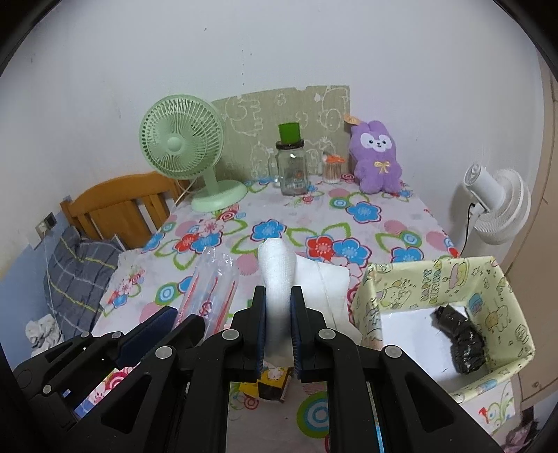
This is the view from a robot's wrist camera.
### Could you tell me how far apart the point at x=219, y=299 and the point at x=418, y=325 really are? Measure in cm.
I get 25 cm.

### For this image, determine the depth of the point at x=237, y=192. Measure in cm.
Maybe 59 cm.

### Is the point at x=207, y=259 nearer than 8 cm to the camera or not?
No.

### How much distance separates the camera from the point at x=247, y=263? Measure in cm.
I'd estimate 38 cm.

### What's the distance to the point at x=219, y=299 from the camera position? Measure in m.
About 0.14 m from the camera.

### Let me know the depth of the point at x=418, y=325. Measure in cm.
22 cm, roughly.

